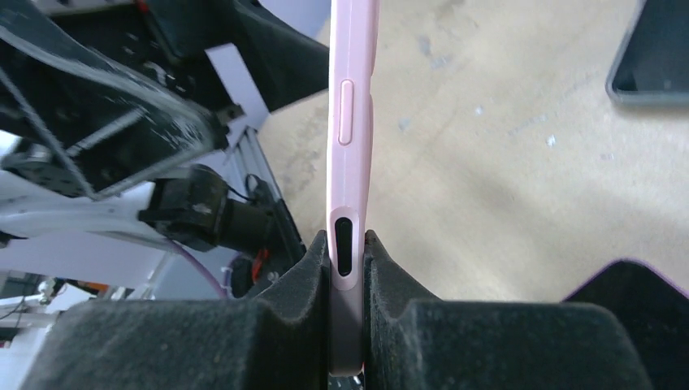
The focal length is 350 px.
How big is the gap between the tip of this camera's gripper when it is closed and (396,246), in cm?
16.9

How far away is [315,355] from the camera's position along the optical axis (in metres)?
0.07

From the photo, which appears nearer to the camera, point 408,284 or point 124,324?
point 124,324

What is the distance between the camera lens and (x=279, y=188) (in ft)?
1.70

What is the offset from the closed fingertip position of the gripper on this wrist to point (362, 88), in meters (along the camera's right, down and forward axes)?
(0.005, -0.047, -0.051)

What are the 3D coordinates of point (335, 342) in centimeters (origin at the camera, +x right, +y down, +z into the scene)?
(-0.5, 4.1, 10.3)

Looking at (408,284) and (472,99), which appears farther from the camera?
(472,99)

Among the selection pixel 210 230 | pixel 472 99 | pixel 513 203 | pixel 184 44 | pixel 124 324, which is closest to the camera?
pixel 124 324

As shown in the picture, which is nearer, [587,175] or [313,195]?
[587,175]

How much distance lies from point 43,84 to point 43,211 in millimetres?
335

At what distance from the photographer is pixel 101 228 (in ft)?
1.34

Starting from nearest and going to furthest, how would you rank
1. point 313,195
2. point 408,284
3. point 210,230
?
point 408,284 → point 210,230 → point 313,195

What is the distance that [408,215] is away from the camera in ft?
1.03

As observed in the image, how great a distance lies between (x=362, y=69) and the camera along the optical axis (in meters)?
0.10

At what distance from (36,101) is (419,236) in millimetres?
251

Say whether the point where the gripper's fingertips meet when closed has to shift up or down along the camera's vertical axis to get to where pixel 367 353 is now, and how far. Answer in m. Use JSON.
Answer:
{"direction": "down", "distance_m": 0.029}

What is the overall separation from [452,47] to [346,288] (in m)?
0.31

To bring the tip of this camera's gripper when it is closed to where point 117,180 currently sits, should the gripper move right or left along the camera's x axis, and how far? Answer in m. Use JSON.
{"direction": "left", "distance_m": 0.102}

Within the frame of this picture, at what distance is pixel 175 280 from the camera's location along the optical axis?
2.310ft

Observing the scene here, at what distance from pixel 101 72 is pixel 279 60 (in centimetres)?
10.0

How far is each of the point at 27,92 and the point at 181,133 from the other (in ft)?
0.24

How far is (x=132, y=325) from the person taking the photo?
0.03m

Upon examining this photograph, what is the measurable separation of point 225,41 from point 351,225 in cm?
17.4

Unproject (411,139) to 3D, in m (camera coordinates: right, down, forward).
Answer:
(0.058, -0.060, 0.342)

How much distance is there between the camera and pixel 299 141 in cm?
51.7

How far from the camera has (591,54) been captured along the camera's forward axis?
0.778 ft

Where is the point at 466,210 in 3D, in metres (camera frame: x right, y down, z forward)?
(0.088, 0.008, 0.270)
